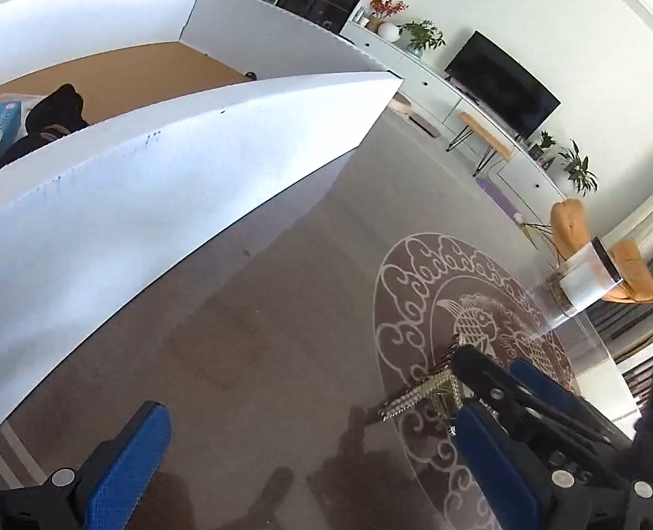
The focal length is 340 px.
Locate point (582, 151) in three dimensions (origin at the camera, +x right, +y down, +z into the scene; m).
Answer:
(2.151, -1.033, 2.163)

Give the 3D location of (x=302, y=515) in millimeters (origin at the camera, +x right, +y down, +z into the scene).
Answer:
(-9, 110, 121)

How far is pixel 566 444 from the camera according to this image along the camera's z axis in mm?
95

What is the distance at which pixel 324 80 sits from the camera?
173 mm

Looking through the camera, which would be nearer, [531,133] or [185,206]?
[185,206]

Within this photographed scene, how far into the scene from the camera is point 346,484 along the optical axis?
140 millimetres

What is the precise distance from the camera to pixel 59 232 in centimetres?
7.2

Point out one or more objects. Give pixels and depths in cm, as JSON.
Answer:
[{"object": "brown floor", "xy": [245, 310], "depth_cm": 17.4}, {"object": "white label", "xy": [582, 283], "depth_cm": 41.7}]

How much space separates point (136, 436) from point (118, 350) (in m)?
0.06

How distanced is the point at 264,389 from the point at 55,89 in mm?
309

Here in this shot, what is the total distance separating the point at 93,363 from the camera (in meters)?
0.12

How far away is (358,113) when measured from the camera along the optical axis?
0.870 ft

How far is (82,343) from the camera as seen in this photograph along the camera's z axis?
0.396 feet

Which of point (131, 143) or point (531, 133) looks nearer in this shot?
point (131, 143)

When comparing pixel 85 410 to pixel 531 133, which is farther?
pixel 531 133

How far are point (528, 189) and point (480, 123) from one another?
65.7 cm

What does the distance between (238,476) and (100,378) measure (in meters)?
0.07

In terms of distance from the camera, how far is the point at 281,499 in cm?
12.2
